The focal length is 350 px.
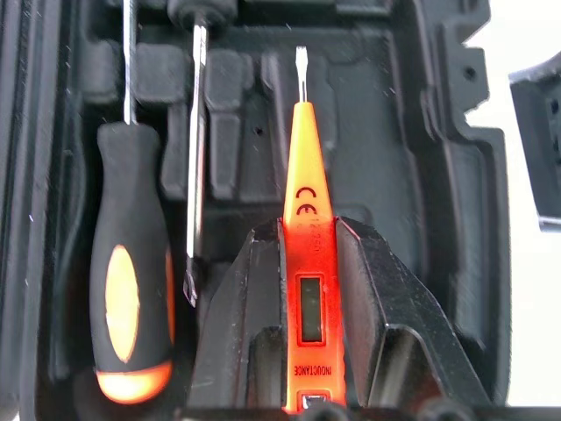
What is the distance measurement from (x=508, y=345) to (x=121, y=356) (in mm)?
113

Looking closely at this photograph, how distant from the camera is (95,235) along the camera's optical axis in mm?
104

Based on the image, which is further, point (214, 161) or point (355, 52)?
point (355, 52)

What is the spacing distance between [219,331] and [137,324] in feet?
0.160

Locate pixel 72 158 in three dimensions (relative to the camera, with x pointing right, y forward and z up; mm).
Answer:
(-64, 106, 16)

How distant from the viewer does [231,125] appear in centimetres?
11.3

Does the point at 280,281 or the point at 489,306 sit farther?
the point at 489,306

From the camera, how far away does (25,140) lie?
101 millimetres

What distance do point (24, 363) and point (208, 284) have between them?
2.08 inches

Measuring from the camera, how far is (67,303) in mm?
101

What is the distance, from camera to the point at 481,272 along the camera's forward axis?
10.8 centimetres

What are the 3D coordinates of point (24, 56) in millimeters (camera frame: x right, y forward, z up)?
(-77, 104, 47)

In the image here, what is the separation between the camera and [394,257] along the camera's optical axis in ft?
0.253

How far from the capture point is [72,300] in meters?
0.102

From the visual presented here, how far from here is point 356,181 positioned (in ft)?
0.421

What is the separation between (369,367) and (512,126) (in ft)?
0.423

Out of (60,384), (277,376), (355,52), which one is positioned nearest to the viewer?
(277,376)

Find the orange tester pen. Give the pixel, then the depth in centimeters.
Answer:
(304, 255), 9.3 centimeters
